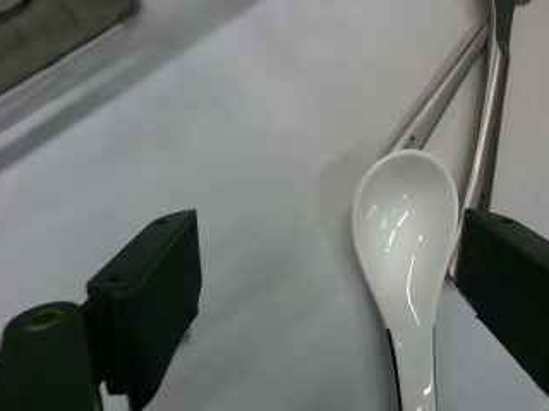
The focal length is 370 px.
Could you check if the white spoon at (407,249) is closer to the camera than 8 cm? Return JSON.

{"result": false}

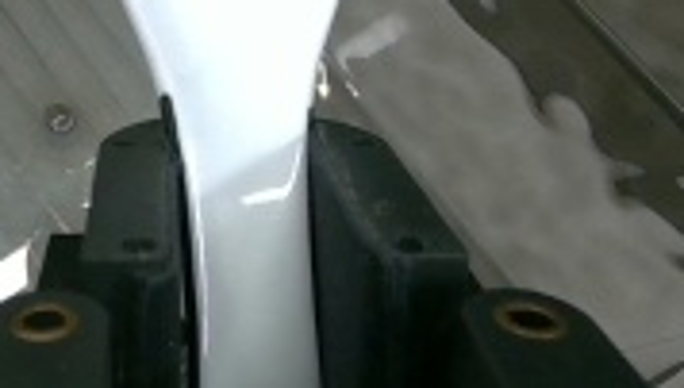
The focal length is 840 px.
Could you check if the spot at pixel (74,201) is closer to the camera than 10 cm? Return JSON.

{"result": false}

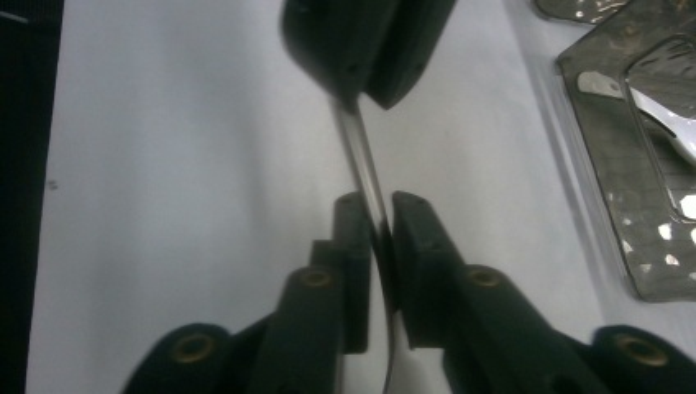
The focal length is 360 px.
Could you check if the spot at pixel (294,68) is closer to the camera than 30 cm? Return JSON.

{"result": true}

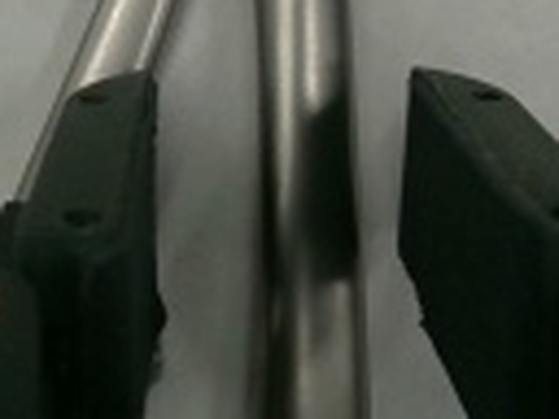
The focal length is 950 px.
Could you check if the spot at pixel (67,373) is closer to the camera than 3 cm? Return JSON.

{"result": false}

